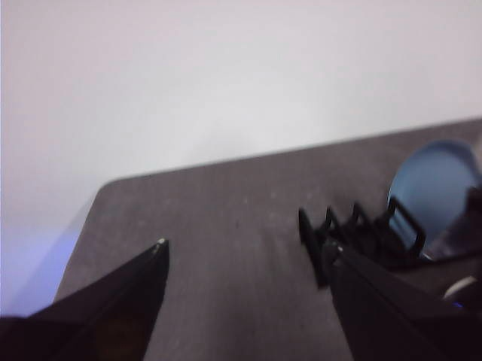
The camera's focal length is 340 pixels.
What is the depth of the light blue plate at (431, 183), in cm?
59.1
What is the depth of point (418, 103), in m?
0.937
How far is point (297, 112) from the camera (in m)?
0.905
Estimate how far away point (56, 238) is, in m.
1.015
